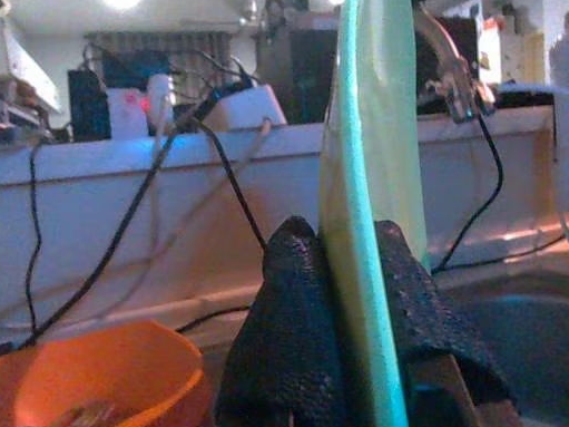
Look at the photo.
> Is point [59, 300] at a shallower depth than point [434, 346]? Return JSON.
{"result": false}
> between point [458, 236] and point [108, 109] which is further from camera
Return JSON.
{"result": "point [458, 236]"}
> Of point [285, 230] and point [137, 67], which one is farther from the camera? Return JSON.
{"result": "point [137, 67]"}
> Distance from point [108, 109] to point [59, 300]? In mm, please. Return JSON.
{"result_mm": 233}
> Please tell me the depth of point [295, 251] as seen from the camera. In mm, please. Return JSON.
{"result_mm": 79}
> how far away is point [458, 236] from point [285, 230]
In mm, please. Return JSON.
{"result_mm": 636}
> What's the distance between point [137, 67] and point [295, 251]? In mm, please. Return JSON.
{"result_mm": 546}
